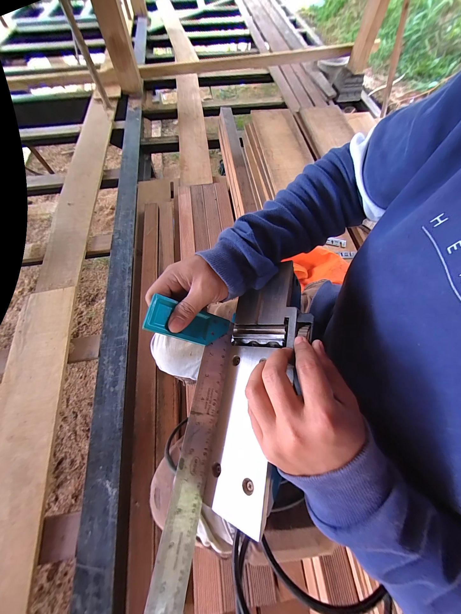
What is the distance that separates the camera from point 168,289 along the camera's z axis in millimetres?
239

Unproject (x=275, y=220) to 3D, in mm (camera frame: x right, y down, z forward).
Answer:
(55, -107, 261)

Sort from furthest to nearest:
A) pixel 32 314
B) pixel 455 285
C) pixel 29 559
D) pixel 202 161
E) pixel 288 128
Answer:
pixel 202 161 → pixel 288 128 → pixel 32 314 → pixel 29 559 → pixel 455 285

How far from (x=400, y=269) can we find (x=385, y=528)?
0.214 metres

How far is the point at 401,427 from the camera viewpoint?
0.696ft

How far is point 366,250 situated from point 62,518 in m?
0.941

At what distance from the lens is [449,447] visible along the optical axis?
0.571 ft

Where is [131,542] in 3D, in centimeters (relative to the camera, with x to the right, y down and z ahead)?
(-27.3, 64.8, 57.9)

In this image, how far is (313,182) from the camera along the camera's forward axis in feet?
0.905

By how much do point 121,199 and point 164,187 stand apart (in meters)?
0.315

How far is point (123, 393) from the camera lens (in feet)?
2.301

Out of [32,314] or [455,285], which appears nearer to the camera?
[455,285]

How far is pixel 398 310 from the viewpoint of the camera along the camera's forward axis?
0.216 meters

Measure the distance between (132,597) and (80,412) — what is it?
1.283m

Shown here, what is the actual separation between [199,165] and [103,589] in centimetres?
178.9

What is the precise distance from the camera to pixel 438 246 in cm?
18.2

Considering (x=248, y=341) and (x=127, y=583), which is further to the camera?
(x=127, y=583)

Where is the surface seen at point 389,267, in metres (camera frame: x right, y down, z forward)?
(0.170, -0.042, 0.225)

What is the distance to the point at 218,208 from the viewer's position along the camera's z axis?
1159 mm

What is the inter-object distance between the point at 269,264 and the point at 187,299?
0.103m

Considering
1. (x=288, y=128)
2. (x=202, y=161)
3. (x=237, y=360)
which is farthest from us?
(x=202, y=161)

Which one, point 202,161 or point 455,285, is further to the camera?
point 202,161

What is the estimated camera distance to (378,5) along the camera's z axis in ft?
4.321
